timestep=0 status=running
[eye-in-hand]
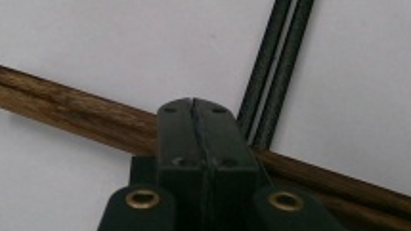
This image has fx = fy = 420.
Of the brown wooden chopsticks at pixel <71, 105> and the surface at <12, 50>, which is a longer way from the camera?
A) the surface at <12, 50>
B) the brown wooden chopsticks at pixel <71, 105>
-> A
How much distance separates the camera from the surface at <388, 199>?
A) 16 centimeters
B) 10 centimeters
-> B
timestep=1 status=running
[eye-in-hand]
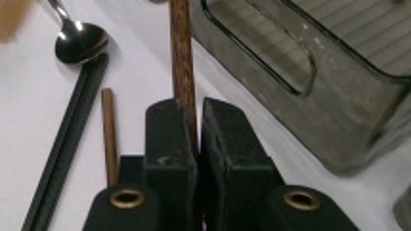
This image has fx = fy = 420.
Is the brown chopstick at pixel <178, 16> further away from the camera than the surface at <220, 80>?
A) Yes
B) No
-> B
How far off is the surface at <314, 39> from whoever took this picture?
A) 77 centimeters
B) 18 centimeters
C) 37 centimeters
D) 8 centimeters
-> B
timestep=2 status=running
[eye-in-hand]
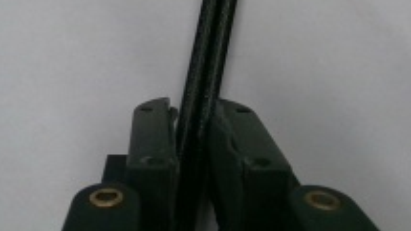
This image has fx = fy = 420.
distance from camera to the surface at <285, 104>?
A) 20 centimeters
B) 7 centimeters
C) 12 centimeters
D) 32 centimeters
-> C
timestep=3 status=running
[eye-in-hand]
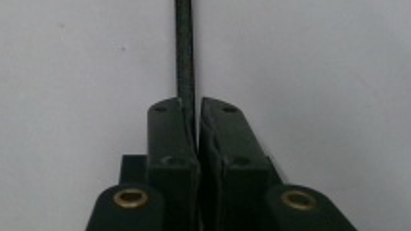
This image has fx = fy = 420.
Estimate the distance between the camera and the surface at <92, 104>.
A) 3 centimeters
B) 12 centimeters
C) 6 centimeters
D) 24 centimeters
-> B
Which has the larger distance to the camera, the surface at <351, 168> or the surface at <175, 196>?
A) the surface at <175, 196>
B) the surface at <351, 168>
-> B
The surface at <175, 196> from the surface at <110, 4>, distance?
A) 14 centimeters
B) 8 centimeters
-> B
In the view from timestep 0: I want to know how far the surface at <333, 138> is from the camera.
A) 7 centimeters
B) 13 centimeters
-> B
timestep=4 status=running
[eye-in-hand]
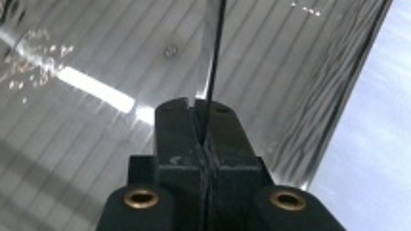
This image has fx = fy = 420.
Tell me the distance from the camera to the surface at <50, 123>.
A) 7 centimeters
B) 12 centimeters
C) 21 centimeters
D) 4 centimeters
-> C
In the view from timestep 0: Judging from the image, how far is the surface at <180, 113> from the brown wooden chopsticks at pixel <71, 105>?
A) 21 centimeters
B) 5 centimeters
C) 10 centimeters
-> B
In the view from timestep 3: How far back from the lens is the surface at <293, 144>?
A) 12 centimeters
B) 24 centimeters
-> A
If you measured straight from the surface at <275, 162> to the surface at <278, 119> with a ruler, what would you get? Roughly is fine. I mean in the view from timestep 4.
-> 2 centimeters
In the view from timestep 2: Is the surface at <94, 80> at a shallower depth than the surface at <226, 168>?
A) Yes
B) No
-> B
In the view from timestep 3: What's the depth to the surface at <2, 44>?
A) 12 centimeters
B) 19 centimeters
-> A
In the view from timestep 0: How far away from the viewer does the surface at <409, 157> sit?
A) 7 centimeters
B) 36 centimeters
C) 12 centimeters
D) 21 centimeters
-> C
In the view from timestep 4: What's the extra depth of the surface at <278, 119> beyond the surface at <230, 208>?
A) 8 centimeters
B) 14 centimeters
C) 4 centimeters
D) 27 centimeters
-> B
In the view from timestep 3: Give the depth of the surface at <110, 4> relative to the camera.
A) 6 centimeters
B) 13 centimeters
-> B
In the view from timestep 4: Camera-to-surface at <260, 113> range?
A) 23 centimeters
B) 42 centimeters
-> A
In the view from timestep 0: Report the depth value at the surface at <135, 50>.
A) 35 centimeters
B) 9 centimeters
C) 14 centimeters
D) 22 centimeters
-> C
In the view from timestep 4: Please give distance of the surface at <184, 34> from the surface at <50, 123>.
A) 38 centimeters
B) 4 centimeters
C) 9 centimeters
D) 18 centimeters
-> C
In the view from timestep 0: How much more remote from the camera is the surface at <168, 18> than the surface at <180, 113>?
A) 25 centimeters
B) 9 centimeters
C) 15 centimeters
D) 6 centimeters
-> D
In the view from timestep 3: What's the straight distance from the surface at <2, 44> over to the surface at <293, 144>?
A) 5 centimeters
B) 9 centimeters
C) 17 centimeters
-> B
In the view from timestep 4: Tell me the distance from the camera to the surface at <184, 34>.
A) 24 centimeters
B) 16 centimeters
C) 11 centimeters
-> A
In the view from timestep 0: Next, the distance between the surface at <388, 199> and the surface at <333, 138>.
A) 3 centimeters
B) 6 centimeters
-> A
